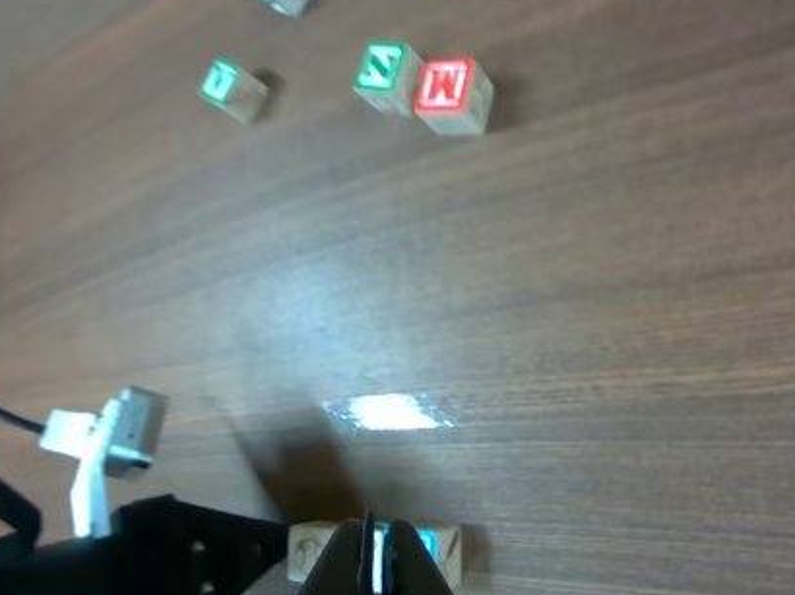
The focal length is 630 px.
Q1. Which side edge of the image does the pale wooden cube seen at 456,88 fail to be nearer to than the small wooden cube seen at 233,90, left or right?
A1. Left

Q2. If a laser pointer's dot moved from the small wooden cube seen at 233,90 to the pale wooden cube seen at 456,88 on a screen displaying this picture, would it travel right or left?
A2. Right

